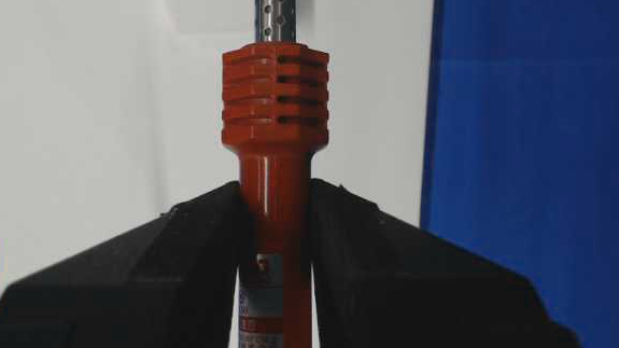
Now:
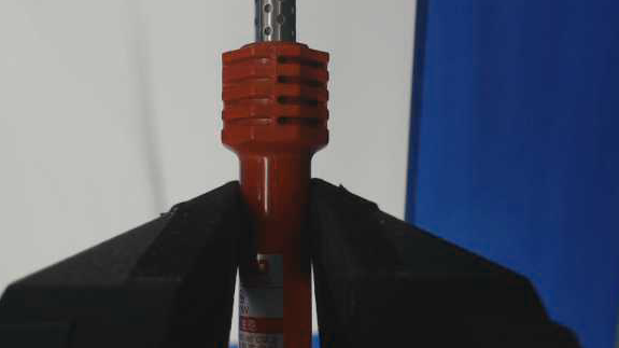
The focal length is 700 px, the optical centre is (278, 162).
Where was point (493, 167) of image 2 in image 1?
[505, 242]
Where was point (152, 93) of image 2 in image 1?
[177, 166]
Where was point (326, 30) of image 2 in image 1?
[345, 109]
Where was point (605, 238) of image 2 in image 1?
[616, 314]
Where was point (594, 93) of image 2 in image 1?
[602, 171]
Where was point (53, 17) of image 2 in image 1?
[87, 94]
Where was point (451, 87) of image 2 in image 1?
[464, 165]
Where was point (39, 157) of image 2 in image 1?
[66, 227]
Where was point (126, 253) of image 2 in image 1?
on the gripper
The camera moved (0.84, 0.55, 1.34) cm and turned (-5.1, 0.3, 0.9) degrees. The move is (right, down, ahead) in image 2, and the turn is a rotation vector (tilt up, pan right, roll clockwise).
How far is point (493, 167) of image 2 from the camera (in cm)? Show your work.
In image 1: (505, 242)
Lens distortion: small
With the camera's turn undone = (505, 242) rotated by (5.1, -0.3, -0.9) degrees = (500, 176)
Shift in y = 176 - 167 = 9 px, too small to triangulate
Estimated depth: about 40.4 cm
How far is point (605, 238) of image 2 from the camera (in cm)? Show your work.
In image 1: (616, 314)
Lens distortion: small
With the camera's turn undone = (616, 314) rotated by (5.1, -0.3, -0.9) degrees = (608, 244)
Shift in y = 244 - 238 = 6 px, too small to triangulate
Estimated depth: about 44.0 cm
